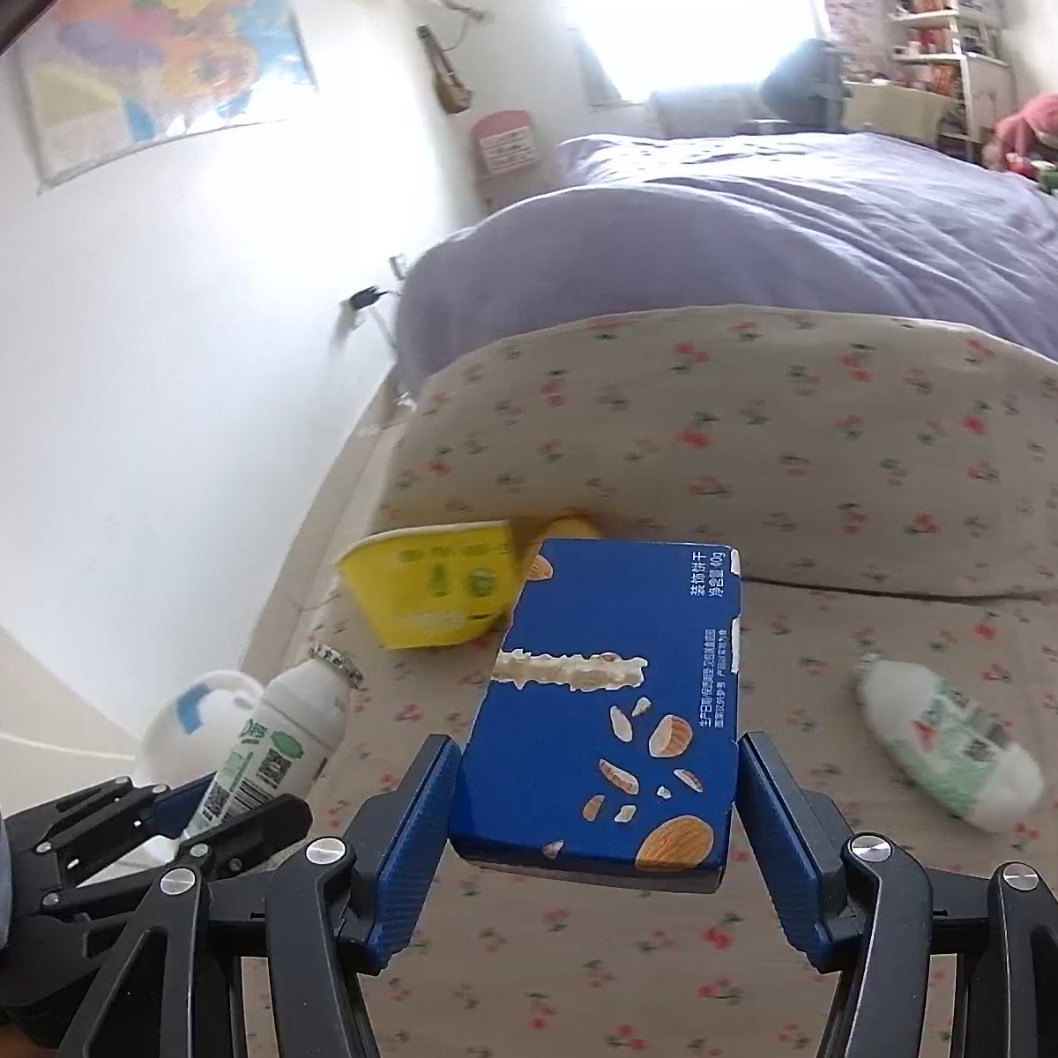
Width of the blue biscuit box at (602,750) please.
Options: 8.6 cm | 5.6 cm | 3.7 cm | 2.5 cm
5.6 cm
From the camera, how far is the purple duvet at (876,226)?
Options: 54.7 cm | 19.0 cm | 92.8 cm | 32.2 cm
32.2 cm
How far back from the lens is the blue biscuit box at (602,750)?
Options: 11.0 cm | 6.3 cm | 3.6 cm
11.0 cm
